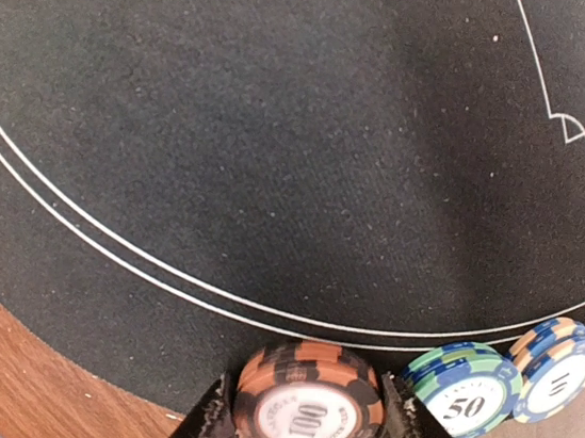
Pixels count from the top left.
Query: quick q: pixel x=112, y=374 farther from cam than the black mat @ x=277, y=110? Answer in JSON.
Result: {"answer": true}
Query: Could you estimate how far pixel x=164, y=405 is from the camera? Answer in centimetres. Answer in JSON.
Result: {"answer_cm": 10.2}
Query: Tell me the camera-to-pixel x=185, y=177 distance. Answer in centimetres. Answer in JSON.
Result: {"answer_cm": 7.8}
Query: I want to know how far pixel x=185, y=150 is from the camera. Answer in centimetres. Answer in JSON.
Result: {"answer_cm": 7.6}
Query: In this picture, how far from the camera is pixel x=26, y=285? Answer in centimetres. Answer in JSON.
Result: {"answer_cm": 8.7}
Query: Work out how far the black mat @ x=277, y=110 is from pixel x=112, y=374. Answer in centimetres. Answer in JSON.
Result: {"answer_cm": 9.3}
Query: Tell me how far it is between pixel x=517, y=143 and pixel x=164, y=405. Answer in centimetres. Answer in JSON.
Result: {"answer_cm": 12.8}
